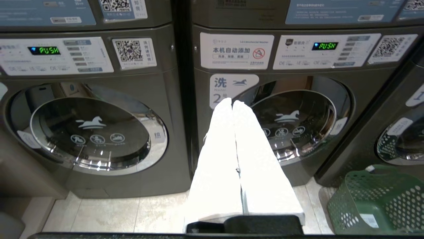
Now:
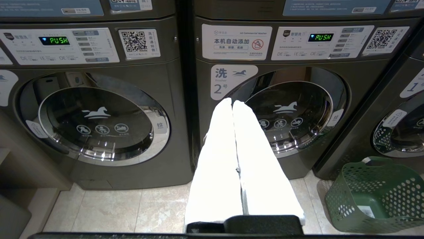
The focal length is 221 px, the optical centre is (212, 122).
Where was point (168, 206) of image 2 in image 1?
[167, 215]
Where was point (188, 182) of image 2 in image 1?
[187, 189]
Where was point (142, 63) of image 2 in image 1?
[137, 73]
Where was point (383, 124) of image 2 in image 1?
[388, 132]
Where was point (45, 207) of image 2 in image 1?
[40, 217]
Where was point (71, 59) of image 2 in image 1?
[62, 69]
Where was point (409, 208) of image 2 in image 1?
[414, 218]
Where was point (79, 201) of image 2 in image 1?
[74, 211]
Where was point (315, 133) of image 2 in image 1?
[317, 141]
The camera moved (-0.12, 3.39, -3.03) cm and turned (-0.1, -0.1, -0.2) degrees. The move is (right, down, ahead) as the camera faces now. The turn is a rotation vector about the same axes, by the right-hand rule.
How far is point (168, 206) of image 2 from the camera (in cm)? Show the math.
Same point in image 1: (167, 215)
Lens distortion: small
Corrected for the turn = (167, 215) rotated by (0.1, 0.1, 0.2) degrees = (167, 214)
Disparity in y = 214 - 206 = 8 px, too small to triangulate
Depth ≈ 124.1 cm
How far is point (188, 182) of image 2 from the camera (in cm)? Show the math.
Same point in image 1: (187, 189)
Lens distortion: small
Corrected for the turn = (187, 189) rotated by (0.1, 0.1, 0.2) degrees = (187, 188)
Disparity in y = 188 - 182 = 6 px, too small to triangulate
Depth ≈ 130.0 cm
